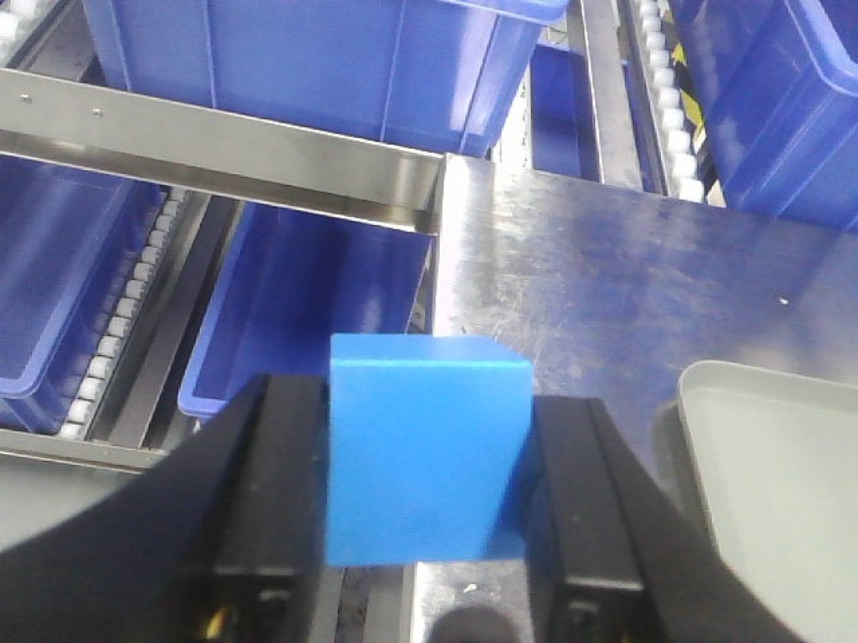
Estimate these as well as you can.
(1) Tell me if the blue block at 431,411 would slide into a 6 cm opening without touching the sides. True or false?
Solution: true
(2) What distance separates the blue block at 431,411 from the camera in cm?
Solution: 10.6
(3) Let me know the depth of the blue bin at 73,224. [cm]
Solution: 105.2
